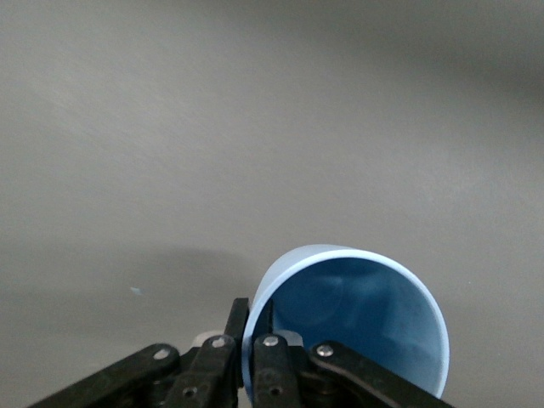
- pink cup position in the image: not visible
- the point at (467, 235) camera distance: 35 centimeters
- the point at (484, 220) camera depth: 35 centimeters
